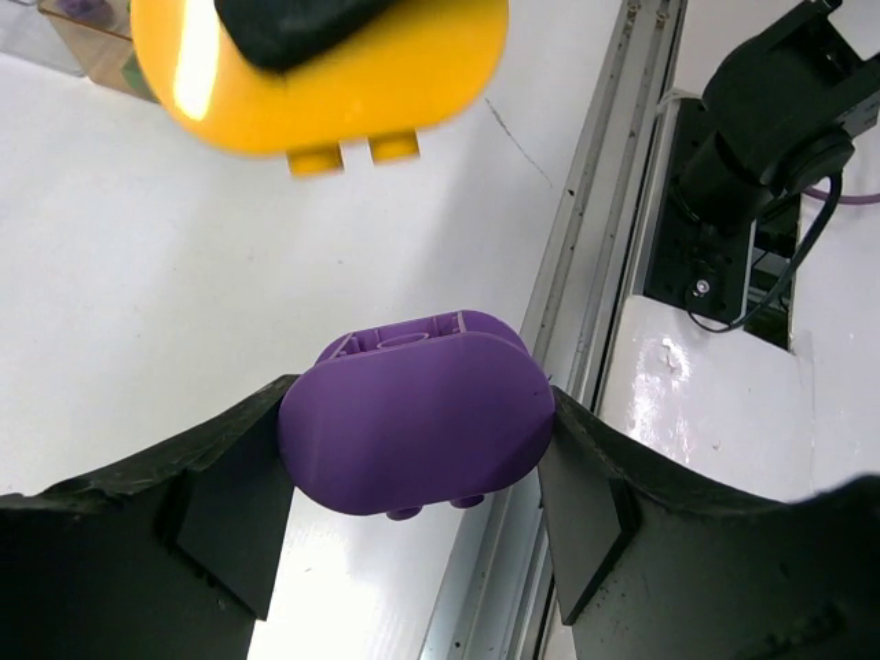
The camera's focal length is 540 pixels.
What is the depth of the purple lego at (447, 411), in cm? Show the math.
Actual size ≈ 6.1 cm
Edges: (280, 445), (550, 391)
Size in the image = √((550 − 280)² + (445 − 391)²) = 275 px
Depth = focal length × actual size ÷ size in the image = 540 × 6.1 ÷ 275 = 12.0 cm
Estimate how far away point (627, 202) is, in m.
0.443
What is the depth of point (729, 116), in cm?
32.1
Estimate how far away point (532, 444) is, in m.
0.121
